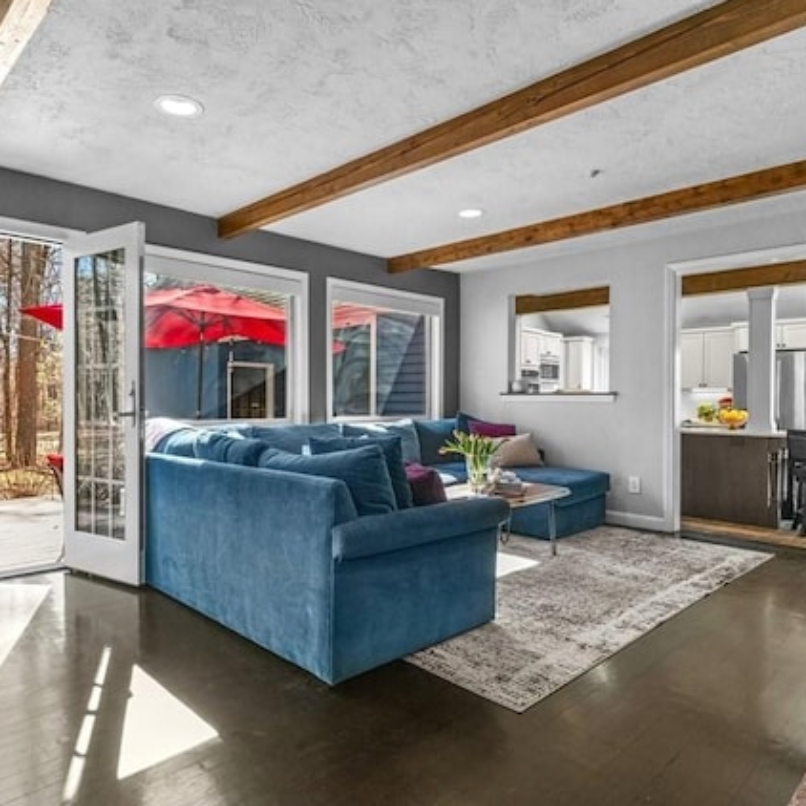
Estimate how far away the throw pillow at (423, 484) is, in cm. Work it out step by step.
Opposite edges: (416, 463), (425, 505)
True span ~ 20.5 cm
Apparent span = sqrt((425 - 416)**2 + (505 - 463)**2) = 43 px
Focal length ~ 630 px
Depth = focal length * true span / apparent span = 630 * 20.5 / 43 = 300.3 cm
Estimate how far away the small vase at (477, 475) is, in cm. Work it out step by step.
Opposite edges: (476, 456), (479, 494)
True span ~ 25.1 cm
Apparent span = sqrt((479 - 476)**2 + (494 - 456)**2) = 38 px
Depth = focal length * true span / apparent span = 630 * 25.1 / 38 = 416.1 cm
